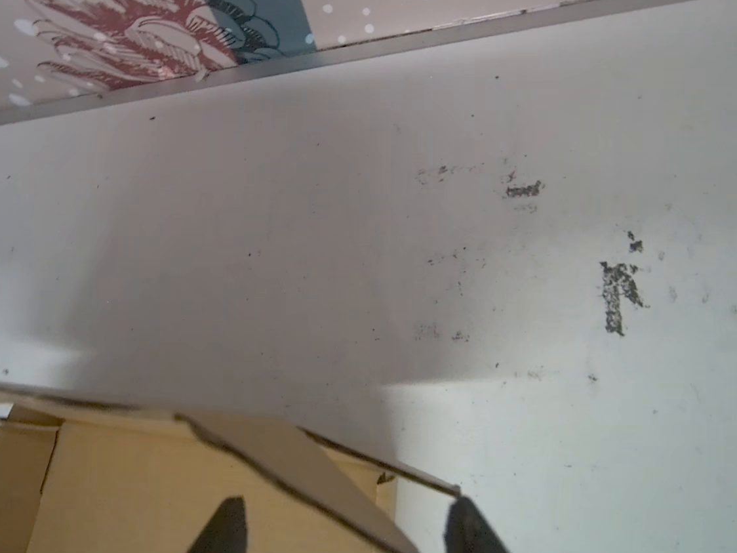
Would the gripper have to move left or right to meet the box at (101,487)?
Confirmed: left.
gripper pushed 0.3 m where it points... still short of the box?
No.
